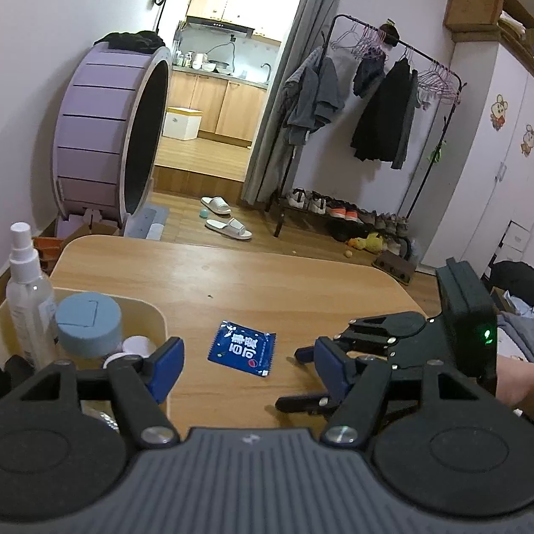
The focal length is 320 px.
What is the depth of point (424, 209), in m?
2.007
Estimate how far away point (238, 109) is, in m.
3.193
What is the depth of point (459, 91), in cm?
157.1
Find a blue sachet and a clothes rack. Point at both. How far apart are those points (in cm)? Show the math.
Blue sachet: at (242, 353), depth ≈ 31.3 cm
Clothes rack: at (380, 91), depth ≈ 158.7 cm
Difference in the image plane ≈ 143.1 cm
Depth difference = 158.7 − 31.3 = 127.4 cm
Straight-line distance = √(difference in the image plane² + depth difference²) = √(143.1² + 127.4²) = 191.6 cm
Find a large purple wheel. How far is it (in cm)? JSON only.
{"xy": [114, 133], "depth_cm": 88.1}
